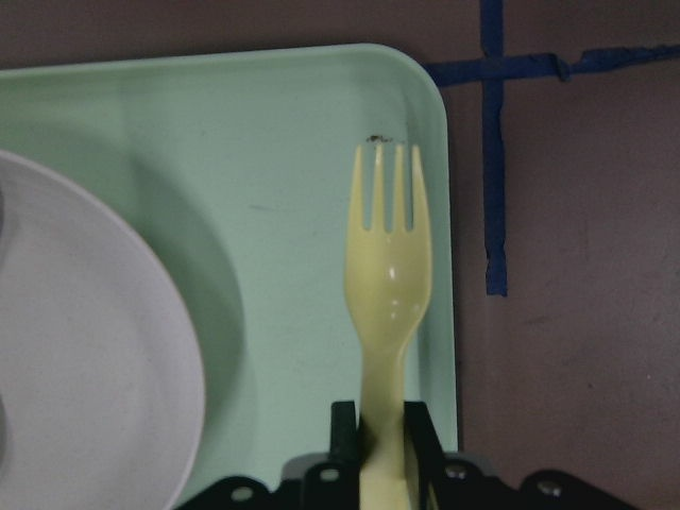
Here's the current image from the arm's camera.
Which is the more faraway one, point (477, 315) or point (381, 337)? Point (477, 315).
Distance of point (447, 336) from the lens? 23.3 centimeters.
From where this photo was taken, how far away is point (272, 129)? 21.4 centimeters.
